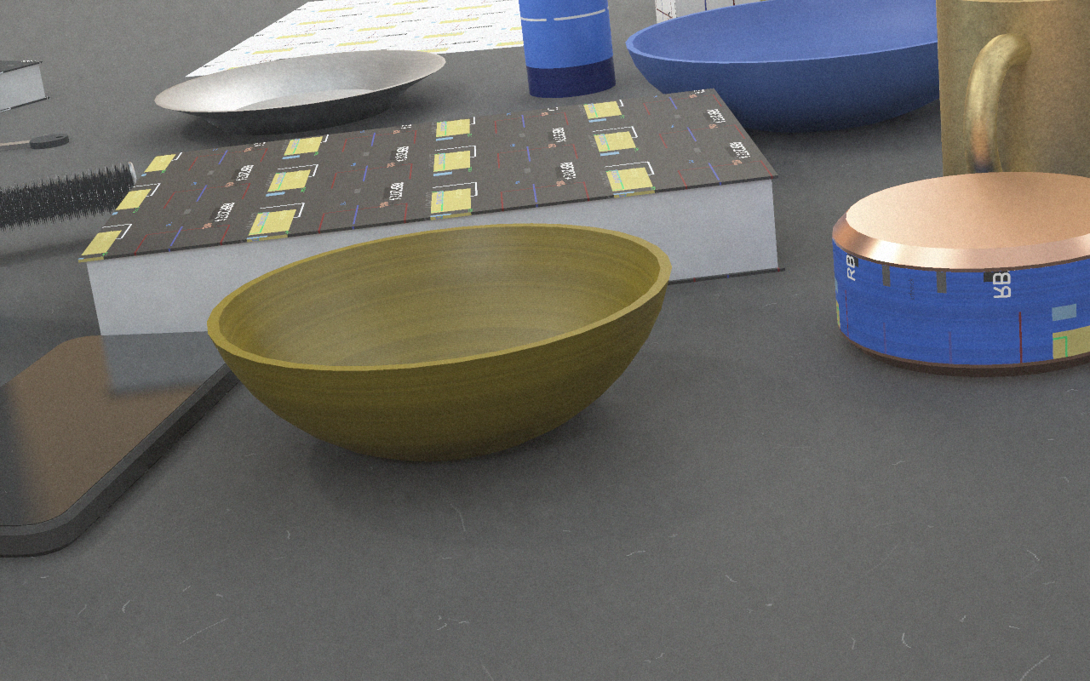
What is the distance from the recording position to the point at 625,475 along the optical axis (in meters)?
0.43

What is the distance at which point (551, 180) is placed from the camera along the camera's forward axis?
0.58 meters

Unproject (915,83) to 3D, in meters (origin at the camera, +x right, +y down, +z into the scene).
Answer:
(0.149, -0.103, 0.709)

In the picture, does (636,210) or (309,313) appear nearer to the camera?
(309,313)

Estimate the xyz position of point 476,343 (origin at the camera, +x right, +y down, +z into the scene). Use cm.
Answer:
(-2.0, 0.1, 50.6)

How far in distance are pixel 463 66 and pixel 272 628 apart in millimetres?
667

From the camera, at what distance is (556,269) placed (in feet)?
1.66

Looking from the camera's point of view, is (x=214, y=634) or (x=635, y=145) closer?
(x=214, y=634)

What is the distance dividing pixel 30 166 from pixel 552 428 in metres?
0.51

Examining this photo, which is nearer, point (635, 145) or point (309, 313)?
point (309, 313)

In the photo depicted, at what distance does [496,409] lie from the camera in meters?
0.42

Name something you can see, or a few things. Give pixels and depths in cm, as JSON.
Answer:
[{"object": "can", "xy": [968, 274], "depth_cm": 44.8}, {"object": "phone", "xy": [95, 428], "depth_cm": 47.6}]

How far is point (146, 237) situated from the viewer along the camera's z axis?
574 mm

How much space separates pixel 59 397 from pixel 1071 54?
32.1cm

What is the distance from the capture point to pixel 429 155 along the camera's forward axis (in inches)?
25.29

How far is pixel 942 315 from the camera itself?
0.46 meters

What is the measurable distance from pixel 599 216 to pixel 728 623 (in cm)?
23.1

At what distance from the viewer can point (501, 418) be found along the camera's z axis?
1.381 feet
